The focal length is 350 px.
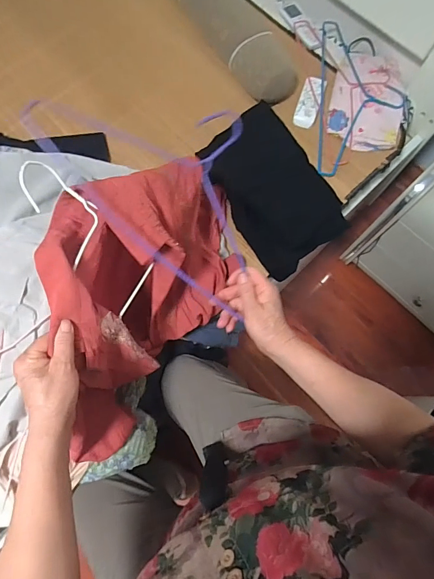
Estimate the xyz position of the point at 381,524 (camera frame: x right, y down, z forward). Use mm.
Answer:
(114, 163, 246)

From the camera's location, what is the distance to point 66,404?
0.394 meters

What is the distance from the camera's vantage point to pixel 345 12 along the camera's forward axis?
34.94 inches

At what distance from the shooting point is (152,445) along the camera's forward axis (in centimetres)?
64.5

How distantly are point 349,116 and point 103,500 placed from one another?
93.4 cm

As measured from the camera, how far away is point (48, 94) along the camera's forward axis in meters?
0.867

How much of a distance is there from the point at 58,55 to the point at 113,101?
21.0cm

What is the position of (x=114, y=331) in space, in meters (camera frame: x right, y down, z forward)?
(-0.140, 0.057, 0.482)

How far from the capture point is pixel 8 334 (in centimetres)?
59.6

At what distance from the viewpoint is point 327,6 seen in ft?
2.950

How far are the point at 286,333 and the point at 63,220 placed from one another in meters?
0.340

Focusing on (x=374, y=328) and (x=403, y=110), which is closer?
(x=403, y=110)

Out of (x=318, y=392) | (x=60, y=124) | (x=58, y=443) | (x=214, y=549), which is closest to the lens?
(x=214, y=549)

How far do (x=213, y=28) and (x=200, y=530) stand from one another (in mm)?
1079

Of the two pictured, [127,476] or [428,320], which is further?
[428,320]

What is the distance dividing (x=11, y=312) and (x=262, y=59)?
0.817 meters

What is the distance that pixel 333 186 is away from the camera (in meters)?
0.808

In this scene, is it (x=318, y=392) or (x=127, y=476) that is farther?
(x=127, y=476)

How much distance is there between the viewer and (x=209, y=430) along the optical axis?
0.579 m

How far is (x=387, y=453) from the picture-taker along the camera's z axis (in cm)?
39.4

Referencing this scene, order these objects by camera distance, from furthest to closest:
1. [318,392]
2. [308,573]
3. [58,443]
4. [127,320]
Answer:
[127,320] → [318,392] → [58,443] → [308,573]

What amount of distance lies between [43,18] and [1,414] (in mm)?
1001

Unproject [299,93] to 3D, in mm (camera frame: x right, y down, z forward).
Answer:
(200, -474, 857)
